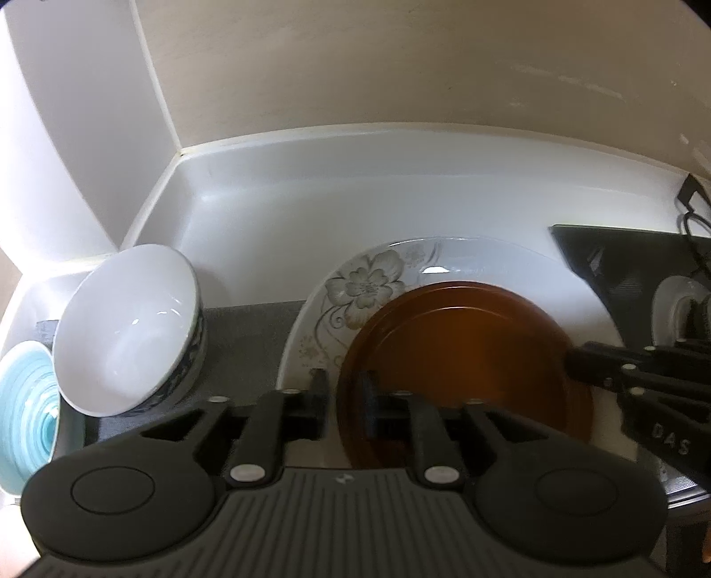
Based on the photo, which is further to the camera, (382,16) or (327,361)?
(382,16)

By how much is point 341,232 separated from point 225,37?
0.20 metres

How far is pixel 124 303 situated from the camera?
7.56 inches

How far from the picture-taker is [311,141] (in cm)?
28.2

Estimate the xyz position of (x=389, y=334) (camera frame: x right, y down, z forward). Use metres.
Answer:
(0.020, 0.022, 0.171)

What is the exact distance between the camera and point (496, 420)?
0.08m

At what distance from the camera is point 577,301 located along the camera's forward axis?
176 millimetres

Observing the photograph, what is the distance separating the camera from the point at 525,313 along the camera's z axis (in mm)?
171

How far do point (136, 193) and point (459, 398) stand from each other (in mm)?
279

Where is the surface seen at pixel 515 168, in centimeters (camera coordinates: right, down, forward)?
(17.5, -13.2, 29.9)

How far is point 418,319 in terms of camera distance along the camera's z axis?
174 mm

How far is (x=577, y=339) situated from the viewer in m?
0.17

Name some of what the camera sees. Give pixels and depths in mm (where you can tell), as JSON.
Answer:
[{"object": "light blue ringed bowl", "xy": [27, 409]}, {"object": "white cabinet wall", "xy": [67, 134]}, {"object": "white flower-patterned plate", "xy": [382, 276], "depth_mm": 202}, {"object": "grey mat", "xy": [249, 343], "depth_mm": 210}, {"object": "translucent brown plate", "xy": [462, 356], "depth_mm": 166}, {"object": "white counter backsplash", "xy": [356, 187], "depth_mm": 308}]

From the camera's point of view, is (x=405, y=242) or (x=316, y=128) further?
(x=316, y=128)

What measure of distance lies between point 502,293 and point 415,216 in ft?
0.42

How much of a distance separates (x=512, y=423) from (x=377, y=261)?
141 millimetres

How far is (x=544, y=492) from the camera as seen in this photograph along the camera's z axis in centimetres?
4.7

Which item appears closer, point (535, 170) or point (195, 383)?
point (195, 383)
